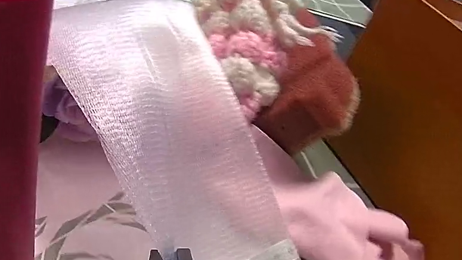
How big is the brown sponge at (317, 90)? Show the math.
True size ~ 5.5 cm
Opposite edges: (288, 151), (336, 53)
Apparent size = sqrt((336 - 288)**2 + (151 - 53)**2) = 109 px
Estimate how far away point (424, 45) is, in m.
0.208
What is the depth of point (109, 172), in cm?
21.5
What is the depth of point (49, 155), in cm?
21.3
